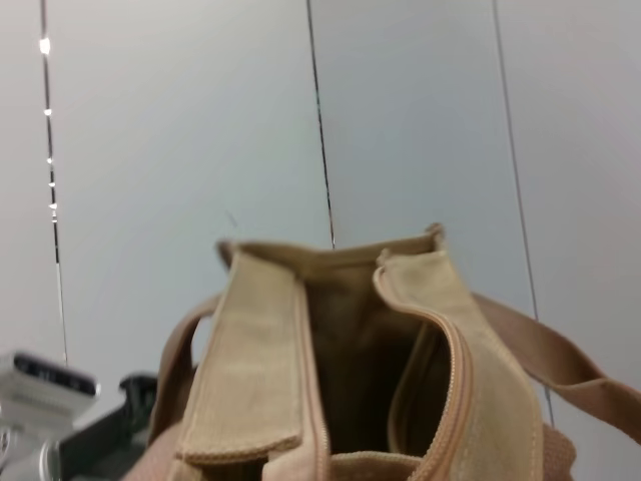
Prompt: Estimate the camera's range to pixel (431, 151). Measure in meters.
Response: 0.792 m

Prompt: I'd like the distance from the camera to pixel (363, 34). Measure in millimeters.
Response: 883 mm

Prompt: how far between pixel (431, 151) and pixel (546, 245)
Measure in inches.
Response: 8.1 in

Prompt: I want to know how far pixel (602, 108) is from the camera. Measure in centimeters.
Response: 60.2 cm

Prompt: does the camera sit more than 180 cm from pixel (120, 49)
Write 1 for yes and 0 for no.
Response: 0

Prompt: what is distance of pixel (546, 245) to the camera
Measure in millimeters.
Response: 662 mm

